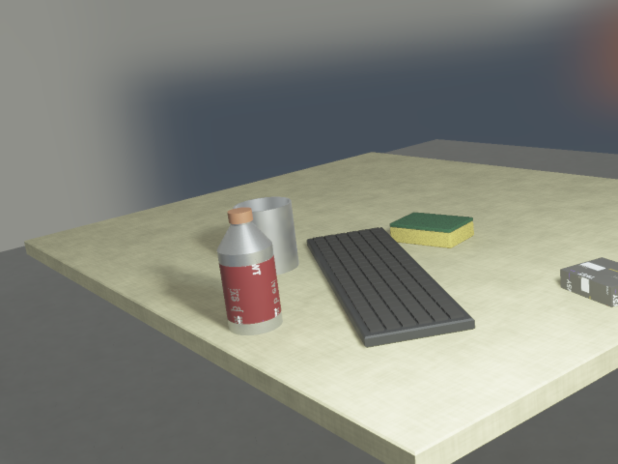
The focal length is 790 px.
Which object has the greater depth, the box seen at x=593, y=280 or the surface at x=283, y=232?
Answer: the surface at x=283, y=232
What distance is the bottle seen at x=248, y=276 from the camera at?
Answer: 95.4 cm
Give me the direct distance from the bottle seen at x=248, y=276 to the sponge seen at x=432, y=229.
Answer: 38.0 cm
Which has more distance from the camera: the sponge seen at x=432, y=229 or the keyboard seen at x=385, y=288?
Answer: the sponge
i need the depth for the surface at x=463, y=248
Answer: 120.4 cm
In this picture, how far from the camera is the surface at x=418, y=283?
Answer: 103.8 cm
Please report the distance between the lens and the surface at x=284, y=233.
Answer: 118.1 cm
